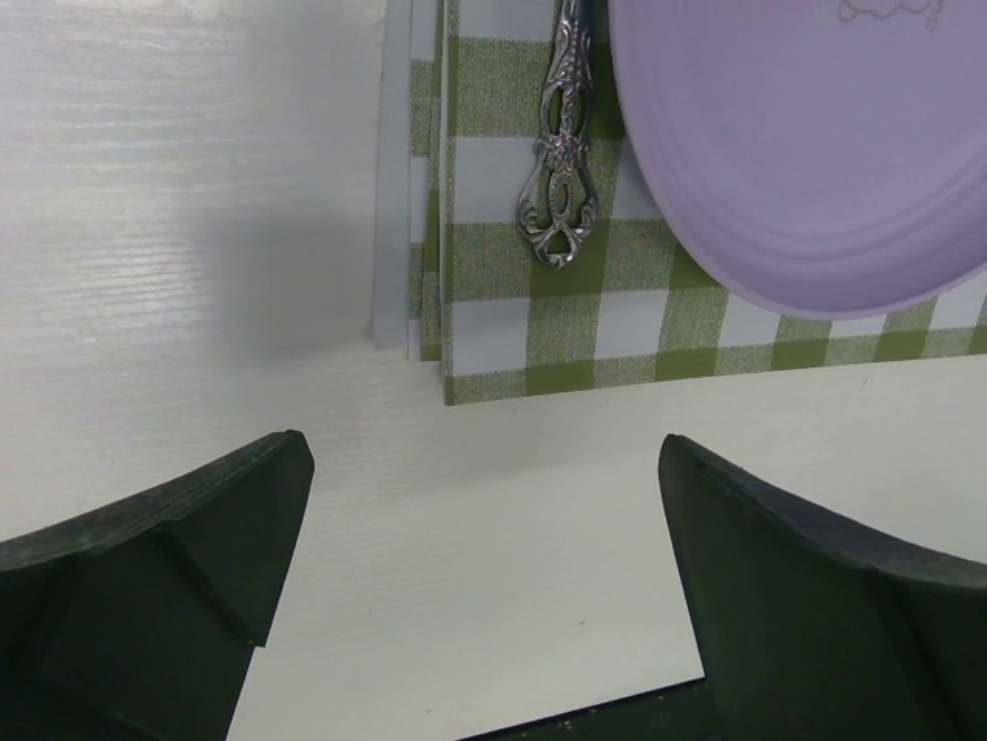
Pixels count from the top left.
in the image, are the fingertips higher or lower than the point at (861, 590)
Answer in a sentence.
In the image, the fingertips appear higher than the point at (861, 590).

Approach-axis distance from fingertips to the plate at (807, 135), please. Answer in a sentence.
Moving straight along its axis, the tool tip reaches the level of the plate at (807, 135) after 3.7 in.

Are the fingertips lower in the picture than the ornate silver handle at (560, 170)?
Yes.

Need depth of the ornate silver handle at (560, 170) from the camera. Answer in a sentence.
In camera coordinates, the ornate silver handle at (560, 170) has a depth of 6.8 in.

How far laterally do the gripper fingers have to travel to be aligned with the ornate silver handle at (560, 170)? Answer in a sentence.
Relative to the jaws, the side-to-side position of the ornate silver handle at (560, 170) is 0.8 in to the right.

